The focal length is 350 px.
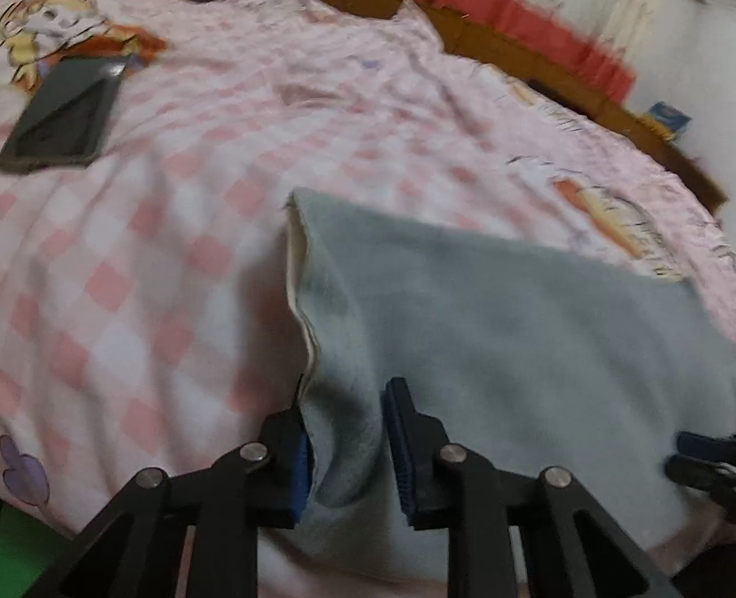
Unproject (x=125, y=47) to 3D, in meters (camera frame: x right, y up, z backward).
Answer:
(-0.230, 0.245, -0.205)

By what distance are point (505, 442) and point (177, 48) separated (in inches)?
16.54

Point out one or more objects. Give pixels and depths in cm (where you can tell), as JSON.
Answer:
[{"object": "pink checked bed sheet", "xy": [139, 251], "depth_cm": 11.6}, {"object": "dark phone", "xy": [60, 121]}]

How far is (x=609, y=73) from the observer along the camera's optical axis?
1.797 m

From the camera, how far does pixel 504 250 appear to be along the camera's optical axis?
16.3cm

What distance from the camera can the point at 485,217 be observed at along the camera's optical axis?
200 mm

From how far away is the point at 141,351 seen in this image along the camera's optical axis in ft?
0.337

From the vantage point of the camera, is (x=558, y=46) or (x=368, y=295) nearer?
(x=368, y=295)

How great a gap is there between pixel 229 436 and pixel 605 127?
2.802 metres

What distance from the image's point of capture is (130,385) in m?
0.096

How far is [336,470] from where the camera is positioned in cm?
10.0

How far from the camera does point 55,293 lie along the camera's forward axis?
9.3 centimetres

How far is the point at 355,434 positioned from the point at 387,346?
0.121 ft

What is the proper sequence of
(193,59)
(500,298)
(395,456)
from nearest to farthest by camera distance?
(395,456) → (500,298) → (193,59)

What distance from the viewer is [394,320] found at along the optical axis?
0.133 m

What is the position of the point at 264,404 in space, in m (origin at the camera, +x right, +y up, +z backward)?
(-0.035, -0.036, -0.111)

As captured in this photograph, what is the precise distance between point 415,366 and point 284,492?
7.2cm

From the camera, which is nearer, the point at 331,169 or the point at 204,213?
the point at 204,213
